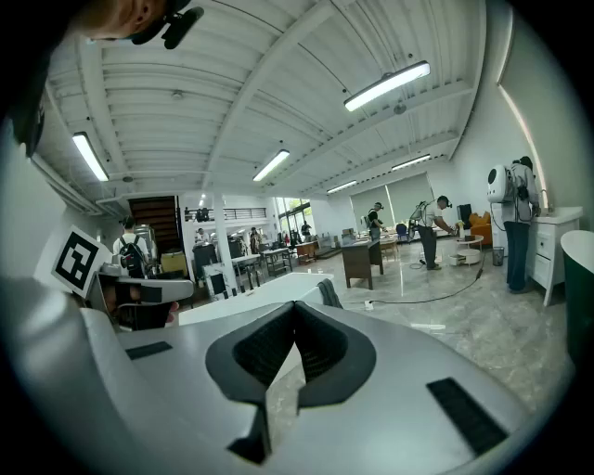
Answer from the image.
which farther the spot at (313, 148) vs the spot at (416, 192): spot at (416, 192)
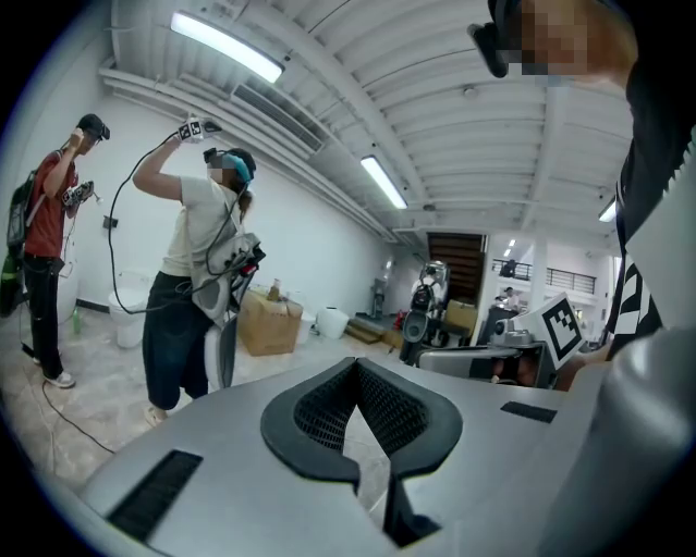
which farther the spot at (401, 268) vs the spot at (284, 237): spot at (401, 268)
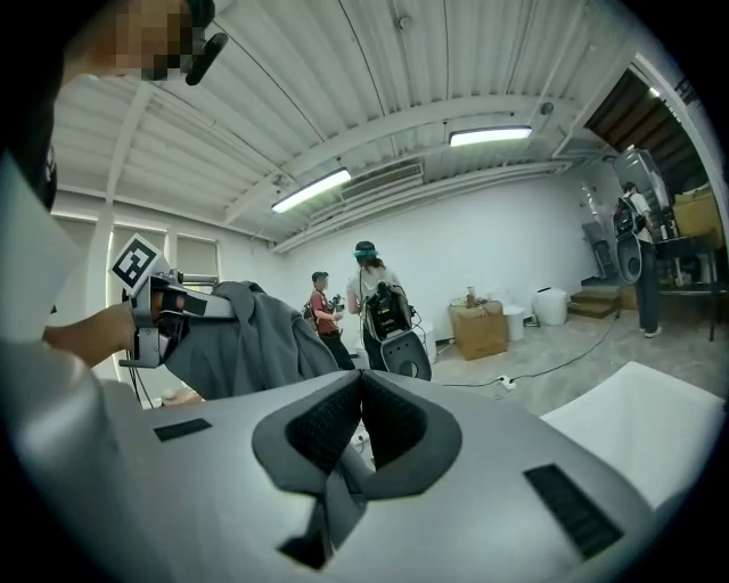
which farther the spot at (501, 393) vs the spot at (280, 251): spot at (280, 251)
